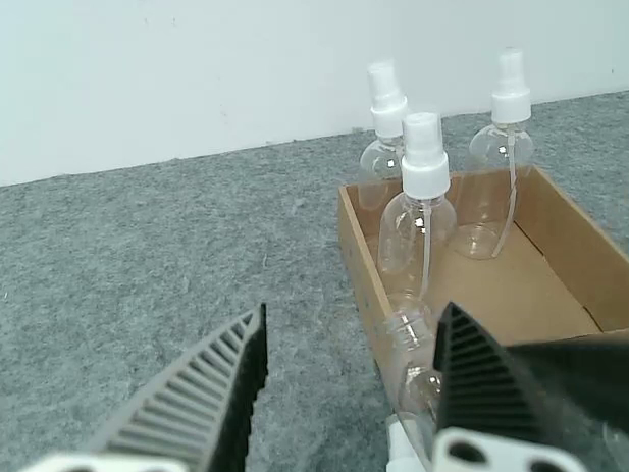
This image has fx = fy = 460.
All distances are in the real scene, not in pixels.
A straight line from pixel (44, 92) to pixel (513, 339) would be 52.7 cm long.
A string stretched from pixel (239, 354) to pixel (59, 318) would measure 32.9 cm.
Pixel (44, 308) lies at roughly 38.0 cm from the camera.
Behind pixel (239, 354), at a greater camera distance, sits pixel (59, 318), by 26.8 cm.
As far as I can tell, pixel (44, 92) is 50.9 cm from the camera.
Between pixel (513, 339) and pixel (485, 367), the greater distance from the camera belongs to pixel (513, 339).
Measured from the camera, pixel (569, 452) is 7.4 cm away.
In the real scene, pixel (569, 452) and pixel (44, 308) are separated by 40.5 cm, point to point.
